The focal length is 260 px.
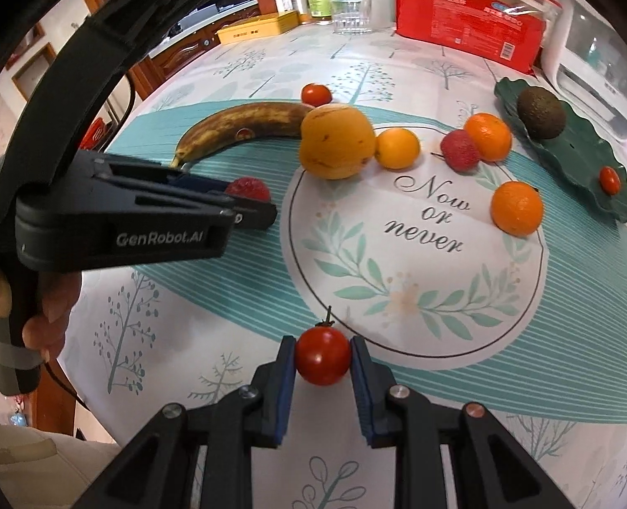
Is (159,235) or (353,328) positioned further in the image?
(353,328)

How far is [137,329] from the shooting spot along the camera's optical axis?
0.513ft

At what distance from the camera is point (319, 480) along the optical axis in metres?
0.10

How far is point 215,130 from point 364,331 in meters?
0.21

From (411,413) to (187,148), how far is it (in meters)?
0.25

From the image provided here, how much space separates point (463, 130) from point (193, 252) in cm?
20.3

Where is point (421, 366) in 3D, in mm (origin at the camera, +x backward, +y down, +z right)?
(-121, 60, 59)

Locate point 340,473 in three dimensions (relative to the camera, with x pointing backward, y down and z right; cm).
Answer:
(-10.0, 11.9, 1.4)

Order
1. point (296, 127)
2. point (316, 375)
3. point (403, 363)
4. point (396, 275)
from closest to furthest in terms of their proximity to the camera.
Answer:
point (316, 375)
point (403, 363)
point (396, 275)
point (296, 127)

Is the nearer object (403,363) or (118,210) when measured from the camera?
(118,210)

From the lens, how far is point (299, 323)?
143mm

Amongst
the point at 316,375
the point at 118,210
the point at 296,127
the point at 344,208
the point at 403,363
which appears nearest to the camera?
the point at 118,210

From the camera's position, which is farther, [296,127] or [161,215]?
[296,127]

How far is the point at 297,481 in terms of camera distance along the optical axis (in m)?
0.10

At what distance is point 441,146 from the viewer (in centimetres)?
16.9

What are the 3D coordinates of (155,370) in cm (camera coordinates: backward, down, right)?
(-14.1, 7.9, -11.3)

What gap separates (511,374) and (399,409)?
103mm

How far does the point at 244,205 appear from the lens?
0.14m

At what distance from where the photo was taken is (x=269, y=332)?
0.468 feet

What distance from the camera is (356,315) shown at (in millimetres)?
139

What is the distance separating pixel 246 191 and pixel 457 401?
0.591 ft

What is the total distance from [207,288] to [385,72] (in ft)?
1.06

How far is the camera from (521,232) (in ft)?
0.42
